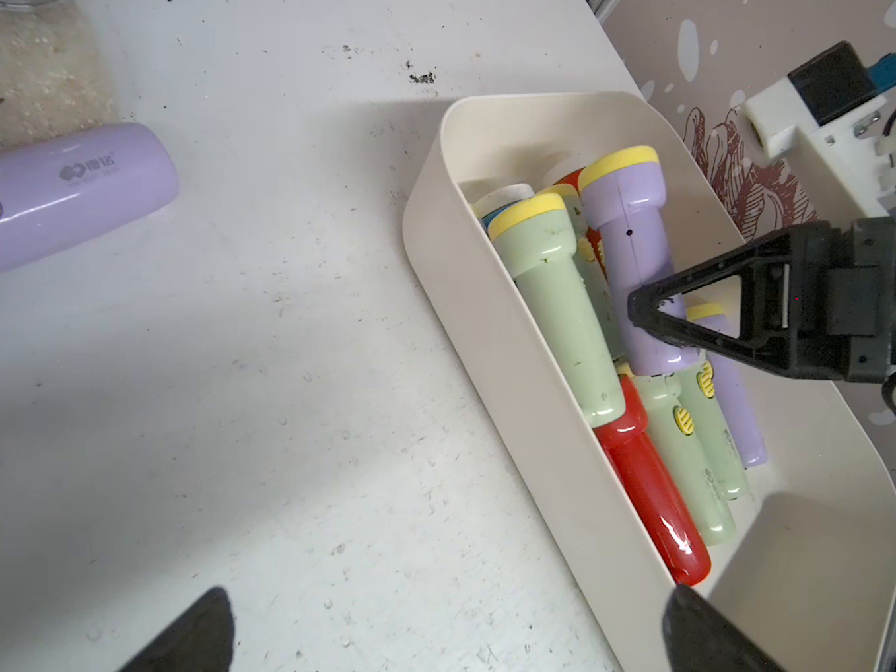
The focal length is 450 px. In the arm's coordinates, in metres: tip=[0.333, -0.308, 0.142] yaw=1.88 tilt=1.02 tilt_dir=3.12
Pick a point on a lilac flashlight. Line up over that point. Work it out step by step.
Lilac flashlight: pixel (635, 238)
Going straight down, the gripper lands at: (309, 598)
Offset right in the picture ≈ 0.142 m
Offset up in the picture ≈ 0.172 m
Picture right, in the arm's axes = (cos(yaw), sin(yaw)) = (cos(1.88), sin(1.88)) = (-0.304, 0.953)
Picture up, in the arm's axes = (-sin(yaw), cos(yaw)) = (-0.953, -0.304)
Move = offset right × picture right + offset up × picture up = 0.142 × (-0.304, 0.953) + 0.172 × (-0.953, -0.304) = (-0.207, 0.083) m
Goal = tip + move = (0.333, -0.308) + (-0.207, 0.083) = (0.126, -0.225) m
Length of the move = √((-0.207)² + 0.083²) = 0.223 m
Already lined up (within 0.02 m)? 0.223 ≥ 0.02, so no
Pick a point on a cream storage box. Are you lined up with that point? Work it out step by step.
Cream storage box: pixel (502, 348)
Going straight down, the gripper lands at: (309, 598)
Offset right in the picture ≈ 0.073 m
Offset up in the picture ≈ 0.108 m
Picture right, in the arm's axes = (cos(yaw), sin(yaw)) = (cos(1.88), sin(1.88)) = (-0.304, 0.953)
Picture up, in the arm's axes = (-sin(yaw), cos(yaw)) = (-0.953, -0.304)
Move = offset right × picture right + offset up × picture up = 0.073 × (-0.304, 0.953) + 0.108 × (-0.953, -0.304) = (-0.125, 0.037) m
Goal = tip + move = (0.333, -0.308) + (-0.125, 0.037) = (0.208, -0.271) m
Length of the move = √((-0.125)² + 0.037²) = 0.130 m
Lined up (within 0.02 m)? 0.130 ≥ 0.02, so no
